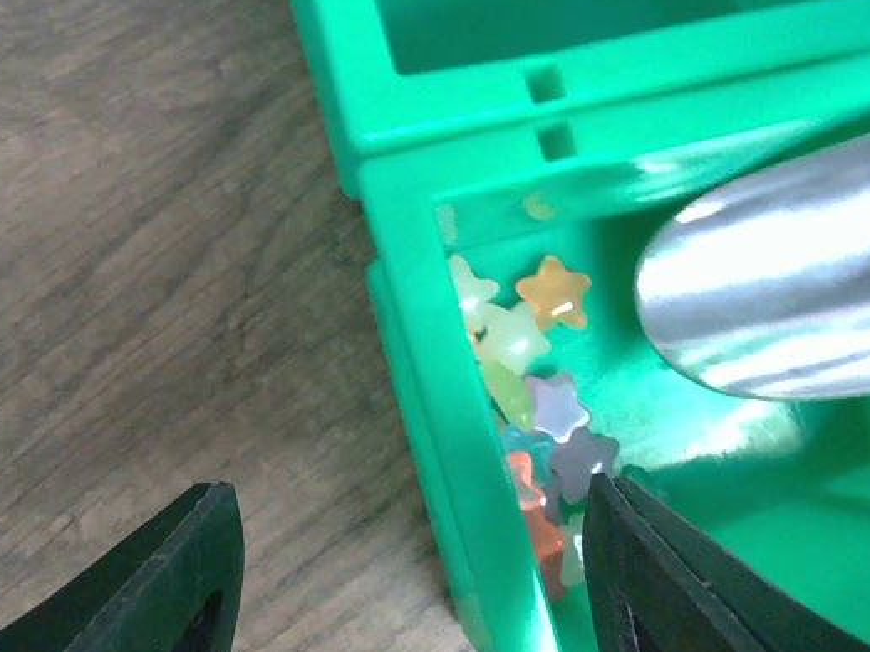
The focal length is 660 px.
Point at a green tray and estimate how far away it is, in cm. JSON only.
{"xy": [550, 56], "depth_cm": 11.5}
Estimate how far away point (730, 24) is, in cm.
12.1
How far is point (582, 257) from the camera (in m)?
0.194
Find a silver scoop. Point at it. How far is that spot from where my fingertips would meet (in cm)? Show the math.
Where the fingertips would meet: at (414, 520), depth ≈ 9.5 cm
Silver scoop: at (790, 287), depth ≈ 15.5 cm
Forward = object depth − fingertip depth = 15.5 − 9.5 = 6.0 cm
Right of the fingertips ≈ 9.0 cm
Down from the fingertips ≈ -3.3 cm
Total distance = √(forward² + right² + down²) = √(6.0² + 9.0² + (-3.3)²) = 11.3 cm
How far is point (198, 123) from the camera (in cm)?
18.0
